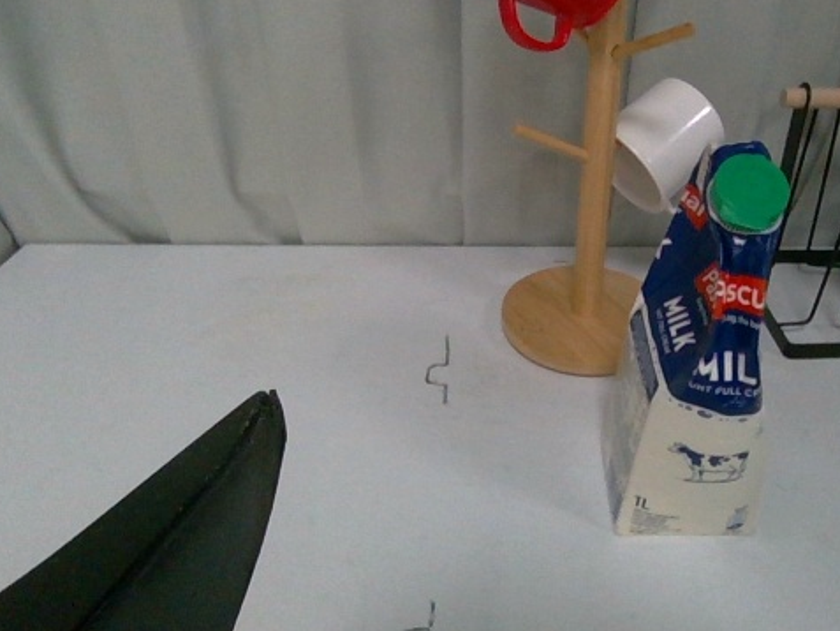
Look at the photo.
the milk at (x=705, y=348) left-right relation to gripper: Right
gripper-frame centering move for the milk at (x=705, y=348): 8 centimeters to the right, then 11 centimeters down
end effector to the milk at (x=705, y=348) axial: 16 centimeters
